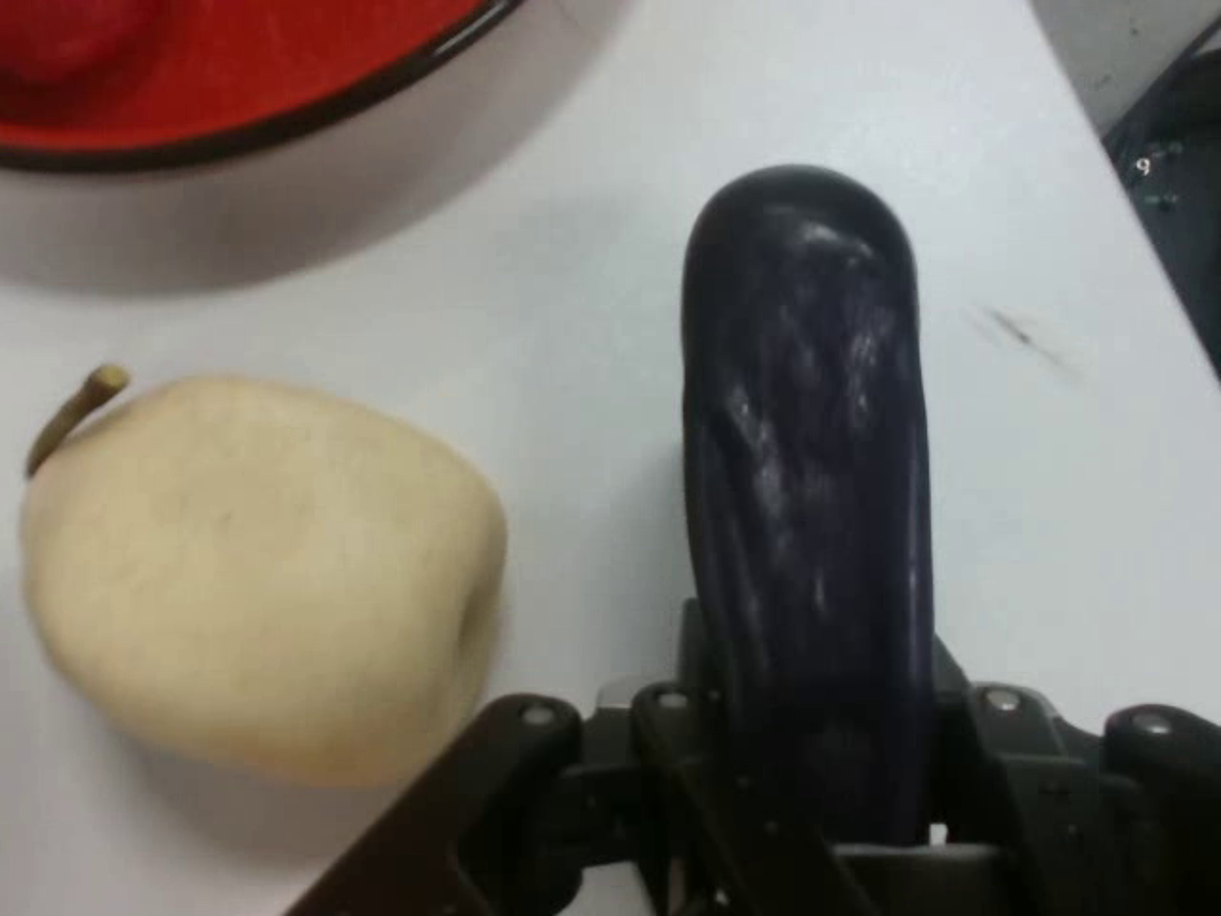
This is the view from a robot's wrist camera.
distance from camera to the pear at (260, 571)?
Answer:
Approximately 18.3cm.
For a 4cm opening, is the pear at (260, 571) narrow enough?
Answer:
nope
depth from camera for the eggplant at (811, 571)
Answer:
Approximately 14.5cm.
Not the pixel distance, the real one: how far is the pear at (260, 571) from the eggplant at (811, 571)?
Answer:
Estimated: 8.9cm.
